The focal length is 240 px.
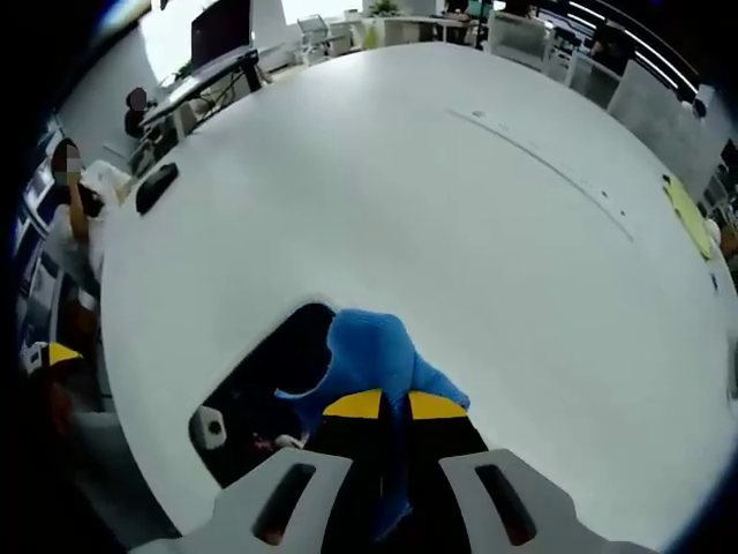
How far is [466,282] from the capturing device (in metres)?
0.159

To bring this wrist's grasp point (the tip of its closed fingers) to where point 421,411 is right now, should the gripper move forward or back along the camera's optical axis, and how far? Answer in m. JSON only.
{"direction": "back", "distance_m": 0.043}

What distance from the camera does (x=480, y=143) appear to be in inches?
8.86

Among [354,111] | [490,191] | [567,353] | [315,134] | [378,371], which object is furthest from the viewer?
[354,111]

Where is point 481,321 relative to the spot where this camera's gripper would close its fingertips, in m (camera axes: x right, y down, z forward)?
(0.052, -0.030, 0.020)

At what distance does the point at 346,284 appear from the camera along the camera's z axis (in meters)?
0.164

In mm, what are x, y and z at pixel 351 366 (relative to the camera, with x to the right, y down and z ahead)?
(-17, 42, 116)

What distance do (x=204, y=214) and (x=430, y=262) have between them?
0.243m

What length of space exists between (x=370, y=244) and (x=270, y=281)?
0.080 metres

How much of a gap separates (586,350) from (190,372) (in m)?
0.309

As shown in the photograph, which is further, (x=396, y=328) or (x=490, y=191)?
(x=490, y=191)

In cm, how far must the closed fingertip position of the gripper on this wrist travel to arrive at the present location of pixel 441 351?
3.0

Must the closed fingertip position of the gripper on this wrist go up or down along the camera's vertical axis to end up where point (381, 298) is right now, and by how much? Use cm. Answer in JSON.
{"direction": "up", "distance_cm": 4.5}

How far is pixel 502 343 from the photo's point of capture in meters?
0.141

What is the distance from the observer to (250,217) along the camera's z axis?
197mm

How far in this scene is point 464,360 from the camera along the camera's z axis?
0.138 meters

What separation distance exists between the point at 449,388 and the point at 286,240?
15.8cm

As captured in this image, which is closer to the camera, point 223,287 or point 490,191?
point 223,287

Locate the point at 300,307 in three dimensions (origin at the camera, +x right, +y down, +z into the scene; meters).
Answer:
(-0.055, 0.017, 0.153)

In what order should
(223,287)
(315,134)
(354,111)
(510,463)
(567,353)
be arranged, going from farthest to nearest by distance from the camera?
(354,111)
(315,134)
(223,287)
(567,353)
(510,463)

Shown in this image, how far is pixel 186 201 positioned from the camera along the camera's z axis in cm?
22.6

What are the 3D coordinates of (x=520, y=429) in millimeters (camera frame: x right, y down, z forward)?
(87, 94, 116)

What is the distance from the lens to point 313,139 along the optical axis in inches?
9.57

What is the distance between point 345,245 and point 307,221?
1.71 inches

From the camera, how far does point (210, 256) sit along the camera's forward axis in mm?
183

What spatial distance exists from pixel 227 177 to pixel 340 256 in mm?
202

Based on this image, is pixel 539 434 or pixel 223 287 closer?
pixel 539 434
